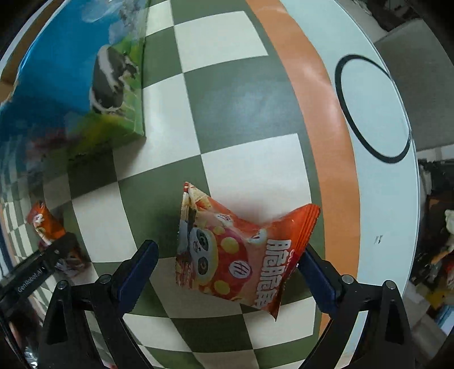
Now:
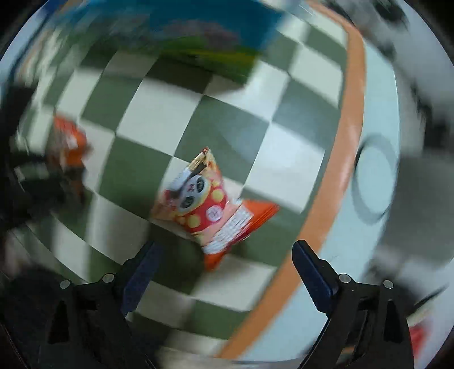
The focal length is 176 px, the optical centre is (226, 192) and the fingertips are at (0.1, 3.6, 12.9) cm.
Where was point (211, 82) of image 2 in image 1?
[114, 162]
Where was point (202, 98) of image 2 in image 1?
[119, 186]
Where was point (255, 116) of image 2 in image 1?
[179, 161]
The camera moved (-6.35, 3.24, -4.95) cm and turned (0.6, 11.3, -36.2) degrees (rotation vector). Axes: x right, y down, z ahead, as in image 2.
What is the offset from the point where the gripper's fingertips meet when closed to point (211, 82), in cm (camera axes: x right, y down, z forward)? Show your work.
Same point in image 1: (114, 162)
Lens distortion: too large to triangulate
Depth by eye ≈ 15.4 cm
Right of the camera ≈ -1.5 cm
Down from the camera ≈ -11.3 cm
From the fingertips = (right, down, depth) - fingertips = (-1.5, -11.3, 15.4) - (0.1, 3.6, 12.9) = (-1.6, -14.9, 2.5) cm
Is that point where the fingertips would close? no
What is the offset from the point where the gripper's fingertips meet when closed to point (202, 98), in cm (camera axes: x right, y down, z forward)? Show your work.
Same point in image 1: (119, 186)
Lens distortion: too large to triangulate
Depth by eye ≈ 15.4 cm
Right of the camera ≈ -2.4 cm
Down from the camera ≈ -9.2 cm
From the fingertips = (right, down, depth) - fingertips = (-2.4, -9.2, 15.4) - (0.1, 3.6, 12.9) = (-2.5, -12.8, 2.5) cm
Is that point where the fingertips would close? no
